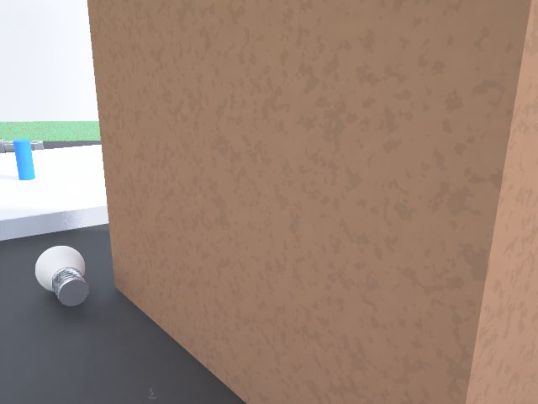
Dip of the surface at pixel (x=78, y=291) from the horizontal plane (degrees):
90 degrees
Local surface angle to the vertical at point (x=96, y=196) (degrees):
90 degrees
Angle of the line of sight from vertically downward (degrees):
72 degrees
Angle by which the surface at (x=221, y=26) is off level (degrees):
90 degrees
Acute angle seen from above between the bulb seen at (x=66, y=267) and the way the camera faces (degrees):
33 degrees
